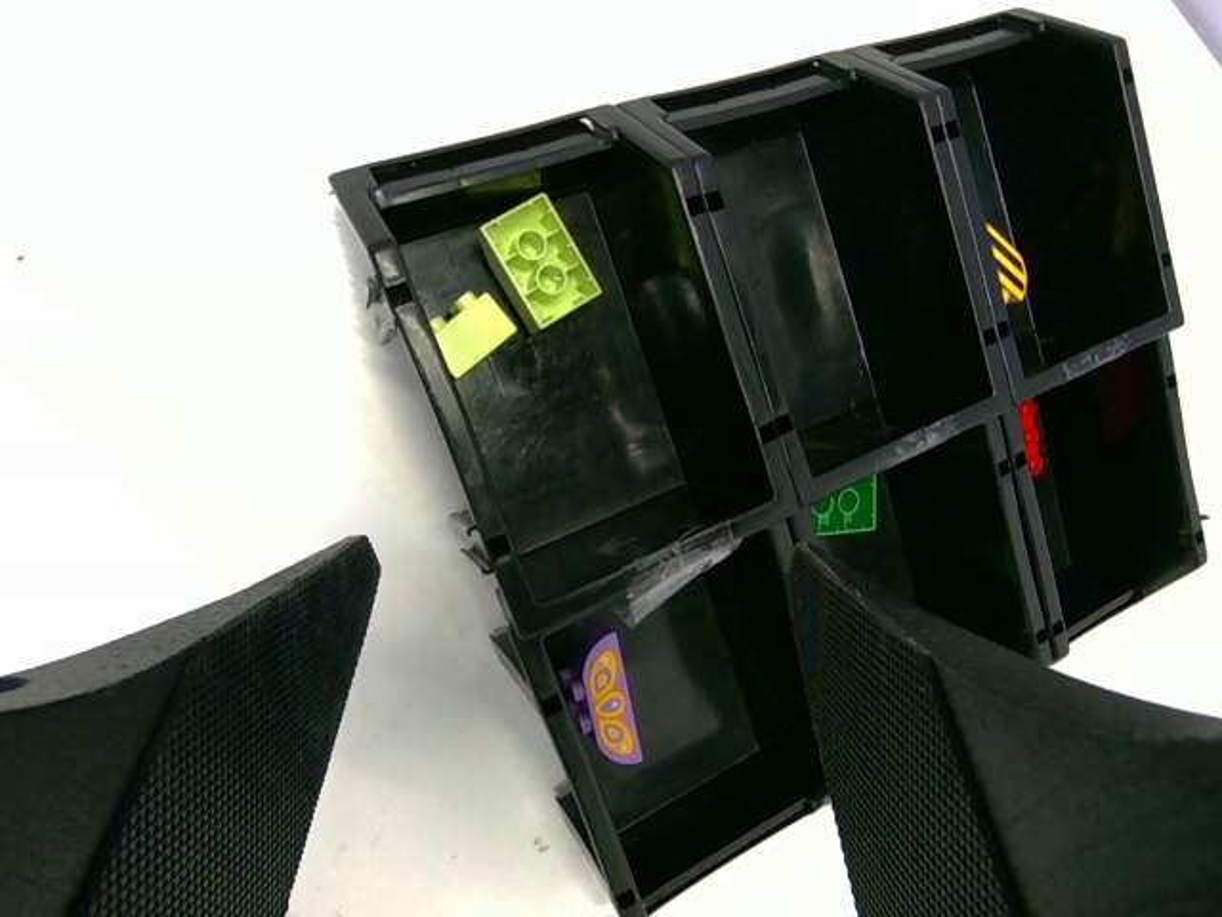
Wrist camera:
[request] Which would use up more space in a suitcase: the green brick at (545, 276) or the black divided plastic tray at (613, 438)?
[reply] the black divided plastic tray
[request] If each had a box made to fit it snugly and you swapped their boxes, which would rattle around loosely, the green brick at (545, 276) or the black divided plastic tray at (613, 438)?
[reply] the green brick
